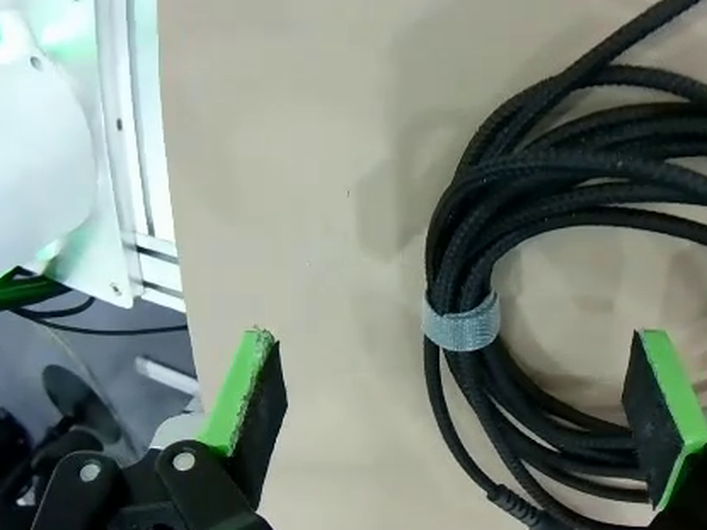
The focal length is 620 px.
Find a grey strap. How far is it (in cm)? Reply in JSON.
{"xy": [462, 326], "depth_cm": 14.9}
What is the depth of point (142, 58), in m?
0.333
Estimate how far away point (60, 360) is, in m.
1.827
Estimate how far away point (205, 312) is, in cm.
19.7
